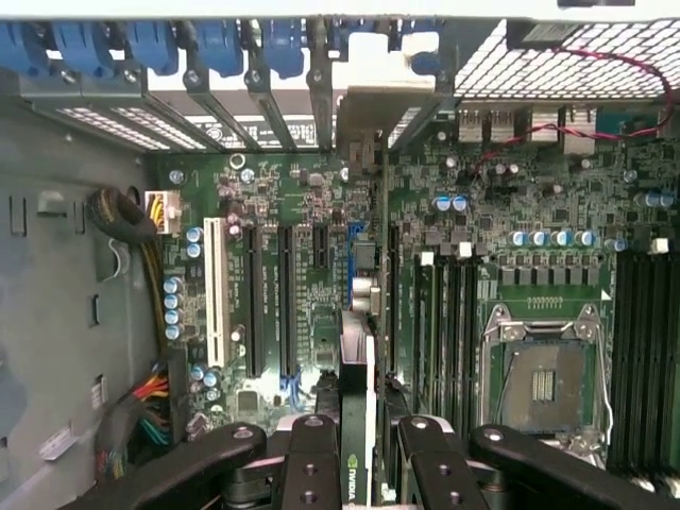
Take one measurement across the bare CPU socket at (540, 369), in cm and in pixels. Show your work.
Actual size ≈ 7.5 cm
Edge pixels: (480, 369), (599, 369)
Size in the image = 599 - 480 = 119 px
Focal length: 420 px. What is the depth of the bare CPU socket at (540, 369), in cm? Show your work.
Depth = focal length * actual size / size in the image = 420 * 7.5 / 119 = 26.5 cm
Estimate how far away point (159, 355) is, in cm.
24.5
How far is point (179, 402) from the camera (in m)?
0.24
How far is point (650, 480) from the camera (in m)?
0.25
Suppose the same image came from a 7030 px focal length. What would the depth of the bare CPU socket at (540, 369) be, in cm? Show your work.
Depth = focal length * actual size / size in the image = 7030 * 7.5 / 119 = 443.1 cm
